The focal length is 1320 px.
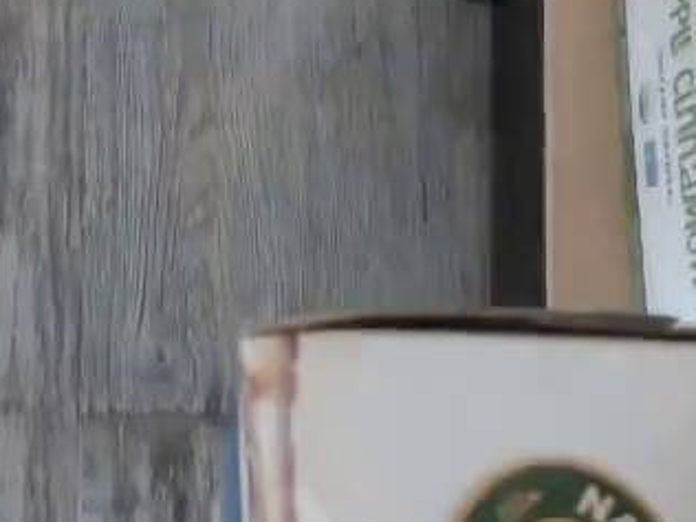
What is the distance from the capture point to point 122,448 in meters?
0.50

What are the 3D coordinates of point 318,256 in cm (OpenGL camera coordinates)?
(-1.2, 0.2, -52.5)

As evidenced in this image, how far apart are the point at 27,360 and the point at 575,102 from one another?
0.22 m

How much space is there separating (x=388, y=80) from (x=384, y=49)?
1.3 cm

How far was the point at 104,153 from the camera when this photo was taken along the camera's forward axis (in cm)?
51.6

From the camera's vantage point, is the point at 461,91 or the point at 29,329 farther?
the point at 461,91

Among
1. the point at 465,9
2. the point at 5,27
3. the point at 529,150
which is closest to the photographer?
the point at 529,150

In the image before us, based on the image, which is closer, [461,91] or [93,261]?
[93,261]

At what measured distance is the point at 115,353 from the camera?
50.5 cm

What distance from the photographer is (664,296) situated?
43.8 centimetres

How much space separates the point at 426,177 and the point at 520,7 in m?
0.08

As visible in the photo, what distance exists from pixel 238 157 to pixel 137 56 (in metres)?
0.06

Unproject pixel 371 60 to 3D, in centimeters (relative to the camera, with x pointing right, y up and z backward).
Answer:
(0.9, 8.2, -54.1)

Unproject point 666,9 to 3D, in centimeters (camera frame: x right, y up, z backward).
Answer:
(10.0, 7.9, -43.1)

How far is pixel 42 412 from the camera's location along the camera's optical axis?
1.629 ft

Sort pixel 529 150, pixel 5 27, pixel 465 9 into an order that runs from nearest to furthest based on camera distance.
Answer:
pixel 529 150, pixel 5 27, pixel 465 9

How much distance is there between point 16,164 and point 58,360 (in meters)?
0.08

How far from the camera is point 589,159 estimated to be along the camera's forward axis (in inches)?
18.34

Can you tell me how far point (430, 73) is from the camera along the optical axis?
545 mm

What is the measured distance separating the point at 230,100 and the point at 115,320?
10.0 cm

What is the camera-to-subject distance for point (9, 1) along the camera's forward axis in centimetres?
51.9

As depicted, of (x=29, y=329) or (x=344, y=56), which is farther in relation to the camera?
(x=344, y=56)

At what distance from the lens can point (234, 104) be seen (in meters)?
0.53
